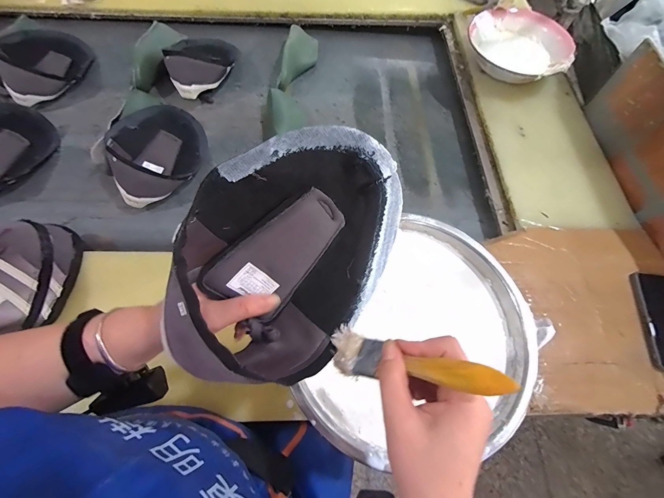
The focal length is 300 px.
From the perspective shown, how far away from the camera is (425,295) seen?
1.522 ft

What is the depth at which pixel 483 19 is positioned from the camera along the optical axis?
0.780 m

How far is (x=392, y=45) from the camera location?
91.2 centimetres

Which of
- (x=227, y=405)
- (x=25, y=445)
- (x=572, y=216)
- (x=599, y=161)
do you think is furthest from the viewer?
(x=599, y=161)

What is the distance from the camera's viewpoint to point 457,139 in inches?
30.23

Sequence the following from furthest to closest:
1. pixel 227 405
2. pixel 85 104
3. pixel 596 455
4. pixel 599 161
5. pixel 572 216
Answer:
pixel 596 455, pixel 85 104, pixel 599 161, pixel 572 216, pixel 227 405

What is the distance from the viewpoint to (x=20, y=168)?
663 millimetres

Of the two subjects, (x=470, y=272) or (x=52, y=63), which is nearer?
(x=470, y=272)

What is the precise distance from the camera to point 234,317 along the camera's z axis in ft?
0.891

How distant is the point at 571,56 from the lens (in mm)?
707

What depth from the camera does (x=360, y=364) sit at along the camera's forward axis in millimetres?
265

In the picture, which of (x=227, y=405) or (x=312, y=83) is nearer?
(x=227, y=405)

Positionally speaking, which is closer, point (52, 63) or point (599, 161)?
point (599, 161)

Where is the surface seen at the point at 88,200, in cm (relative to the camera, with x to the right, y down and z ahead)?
(-53.5, -10.7, 66.5)

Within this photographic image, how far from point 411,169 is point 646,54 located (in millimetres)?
487

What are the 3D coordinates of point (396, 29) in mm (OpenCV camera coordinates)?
(197, -666, 919)

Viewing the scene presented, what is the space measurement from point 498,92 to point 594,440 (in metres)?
1.294

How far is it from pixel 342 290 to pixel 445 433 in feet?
0.486

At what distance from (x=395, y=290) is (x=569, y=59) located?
0.726 metres

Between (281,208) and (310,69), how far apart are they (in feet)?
2.430

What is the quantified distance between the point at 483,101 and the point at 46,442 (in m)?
0.936

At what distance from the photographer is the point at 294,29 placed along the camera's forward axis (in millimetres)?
821

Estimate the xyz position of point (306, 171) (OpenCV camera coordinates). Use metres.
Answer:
(-0.022, -0.067, 0.261)
